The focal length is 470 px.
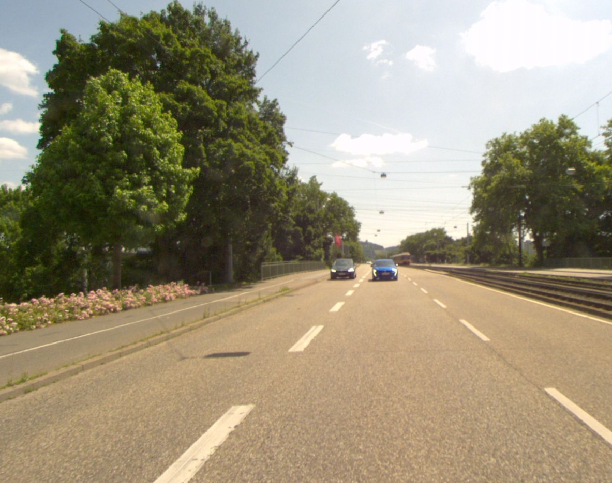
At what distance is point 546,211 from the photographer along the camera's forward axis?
55851mm

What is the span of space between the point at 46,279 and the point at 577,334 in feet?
101

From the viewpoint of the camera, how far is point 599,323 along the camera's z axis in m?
10.2

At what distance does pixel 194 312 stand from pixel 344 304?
508 centimetres

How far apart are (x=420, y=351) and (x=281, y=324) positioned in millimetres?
4918

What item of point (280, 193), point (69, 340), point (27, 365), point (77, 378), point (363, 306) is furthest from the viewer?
point (280, 193)

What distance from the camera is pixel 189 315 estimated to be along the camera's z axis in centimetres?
1443

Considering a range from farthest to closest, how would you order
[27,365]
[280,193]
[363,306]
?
1. [280,193]
2. [363,306]
3. [27,365]

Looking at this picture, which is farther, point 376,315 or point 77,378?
point 376,315

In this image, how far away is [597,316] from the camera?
492 inches

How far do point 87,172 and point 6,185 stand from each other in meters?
32.3

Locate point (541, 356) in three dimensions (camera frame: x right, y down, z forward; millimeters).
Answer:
(4116, 2002, 7544)

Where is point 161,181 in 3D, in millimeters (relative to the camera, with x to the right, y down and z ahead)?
(-4759, -2048, 17467)

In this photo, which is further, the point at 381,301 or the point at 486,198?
the point at 486,198

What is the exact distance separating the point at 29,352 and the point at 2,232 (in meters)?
35.2

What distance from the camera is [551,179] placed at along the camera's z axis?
5912 cm

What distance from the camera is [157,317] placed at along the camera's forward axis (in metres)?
14.2

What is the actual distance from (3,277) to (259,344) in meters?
36.1

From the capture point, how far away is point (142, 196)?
653 inches

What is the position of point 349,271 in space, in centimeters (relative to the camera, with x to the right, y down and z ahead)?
(340, 227, 3433)

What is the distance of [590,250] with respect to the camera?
61895 millimetres

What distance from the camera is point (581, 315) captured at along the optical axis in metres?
11.4

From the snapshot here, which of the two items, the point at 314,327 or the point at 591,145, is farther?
the point at 591,145
